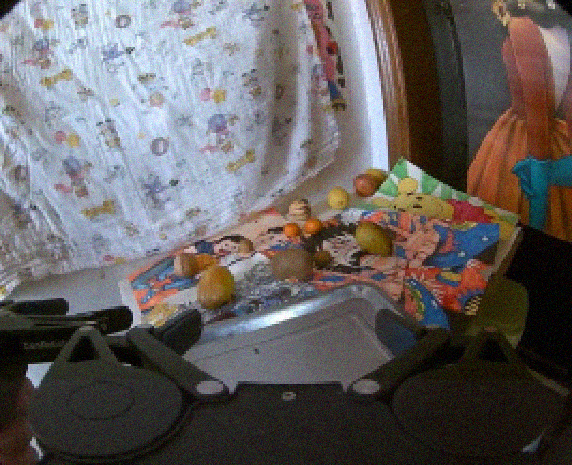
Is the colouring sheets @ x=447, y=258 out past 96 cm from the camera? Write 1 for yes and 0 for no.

0

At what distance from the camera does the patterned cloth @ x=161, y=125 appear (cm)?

42 cm

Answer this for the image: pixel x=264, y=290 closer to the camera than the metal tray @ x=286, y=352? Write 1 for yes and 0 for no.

0

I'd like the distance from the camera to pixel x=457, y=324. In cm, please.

28 cm

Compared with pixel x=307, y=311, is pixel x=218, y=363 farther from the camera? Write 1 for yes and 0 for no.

0

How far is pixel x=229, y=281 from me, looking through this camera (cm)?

39 cm

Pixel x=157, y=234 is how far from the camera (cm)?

49 cm

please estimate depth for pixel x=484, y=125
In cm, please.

59 cm

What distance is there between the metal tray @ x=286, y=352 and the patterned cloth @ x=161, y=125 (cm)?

44 cm

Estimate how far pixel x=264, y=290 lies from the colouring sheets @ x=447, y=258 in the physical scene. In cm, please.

31 cm

